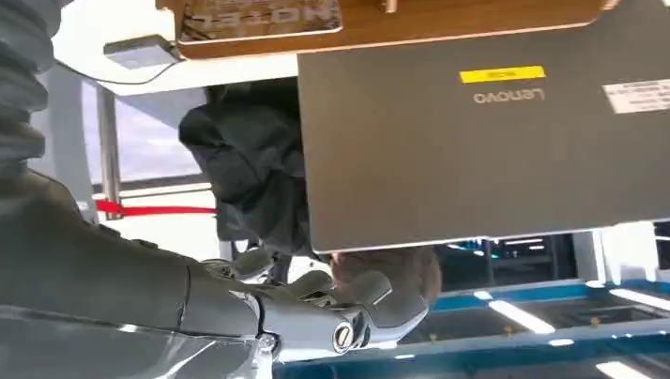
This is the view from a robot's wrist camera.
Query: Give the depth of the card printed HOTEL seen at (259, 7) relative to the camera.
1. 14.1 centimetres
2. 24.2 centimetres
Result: 1.
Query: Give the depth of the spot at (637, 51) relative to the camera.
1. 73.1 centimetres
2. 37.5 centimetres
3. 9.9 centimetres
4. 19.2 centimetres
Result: 2.
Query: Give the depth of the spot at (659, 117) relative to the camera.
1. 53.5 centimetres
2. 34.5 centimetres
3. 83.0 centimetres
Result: 2.
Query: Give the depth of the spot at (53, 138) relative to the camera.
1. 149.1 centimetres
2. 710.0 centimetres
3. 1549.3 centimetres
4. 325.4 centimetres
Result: 1.
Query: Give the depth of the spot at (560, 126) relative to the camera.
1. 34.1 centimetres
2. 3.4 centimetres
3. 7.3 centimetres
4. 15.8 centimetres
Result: 1.
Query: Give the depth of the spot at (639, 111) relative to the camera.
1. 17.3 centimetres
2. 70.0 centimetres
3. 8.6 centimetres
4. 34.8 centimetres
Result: 4.
